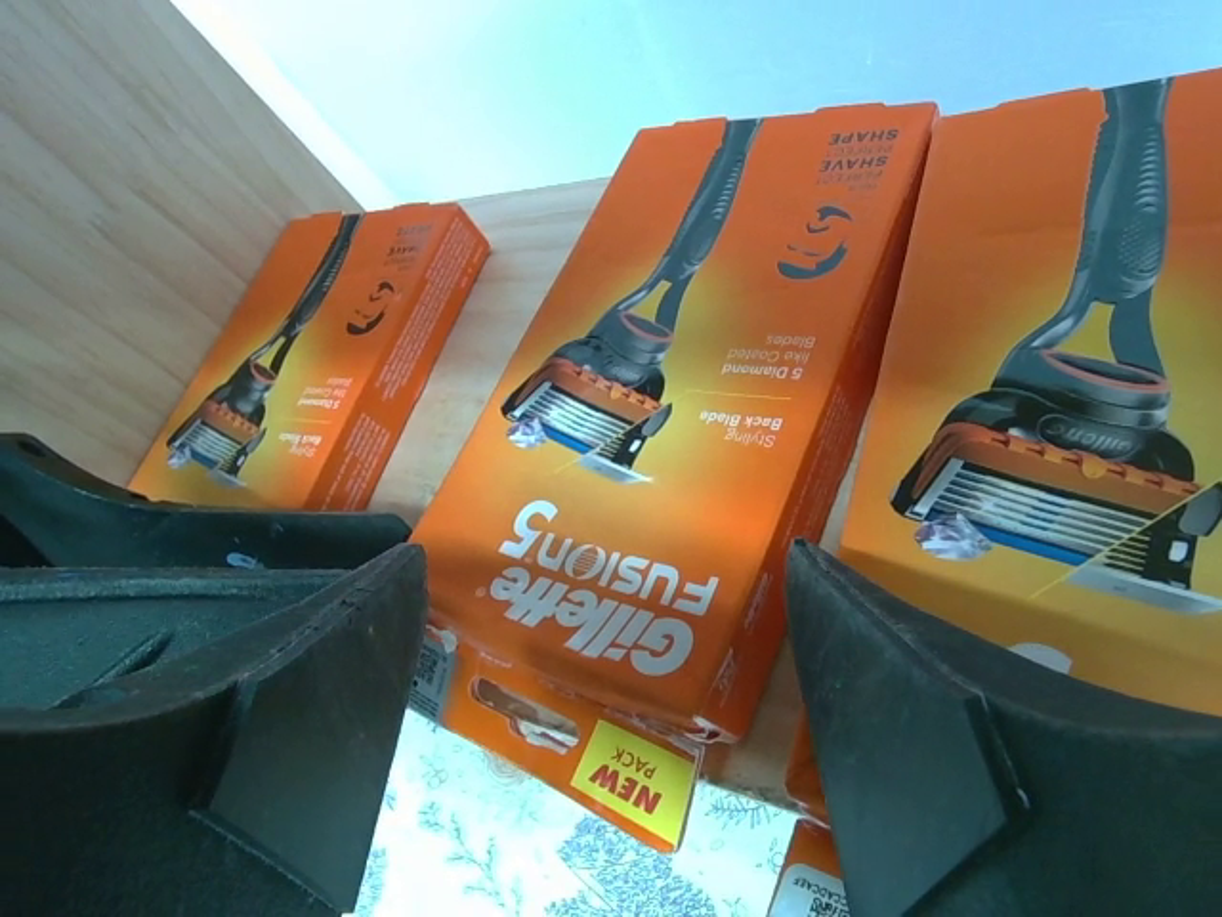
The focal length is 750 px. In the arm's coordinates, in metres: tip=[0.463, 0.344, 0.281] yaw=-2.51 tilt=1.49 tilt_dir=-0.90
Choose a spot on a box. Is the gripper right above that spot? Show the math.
Box: at (294, 409)
Spot straight below the gripper: (650, 604)
Error right in the picture ≈ -0.133 m
Error up in the picture ≈ 0.099 m
Picture right, in the arm's axes = (cos(yaw), sin(yaw)) = (cos(-2.51), sin(-2.51)) = (-0.807, -0.590)
Picture up, in the arm's axes = (-sin(yaw), cos(yaw)) = (0.590, -0.807)
Move = error right × picture right + error up × picture up = -0.133 × (-0.807, -0.590) + 0.099 × (0.590, -0.807) = (0.166, -0.001) m
Goal = tip + move = (0.463, 0.344) + (0.166, -0.001) = (0.629, 0.343) m
Distance to move = √(0.166² + (-0.001)²) = 0.166 m
Lined up (within 0.02 m)? 0.166 ≥ 0.02, so no
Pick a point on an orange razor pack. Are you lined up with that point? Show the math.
Orange razor pack: at (1058, 463)
Spot straight below the gripper: (650, 604)
Error right in the picture ≈ 0.085 m
Error up in the picture ≈ 0.012 m
Picture right, in the arm's axes = (cos(yaw), sin(yaw)) = (cos(-2.51), sin(-2.51)) = (-0.807, -0.590)
Picture up, in the arm's axes = (-sin(yaw), cos(yaw)) = (0.590, -0.807)
Move = error right × picture right + error up × picture up = 0.085 × (-0.807, -0.590) + 0.012 × (0.590, -0.807) = (-0.062, -0.060) m
Goal = tip + move = (0.463, 0.344) + (-0.062, -0.060) = (0.401, 0.284) m
Distance to move = √((-0.062)² + (-0.060)²) = 0.086 m
Lined up (within 0.02 m)? 0.086 ≥ 0.02, so no
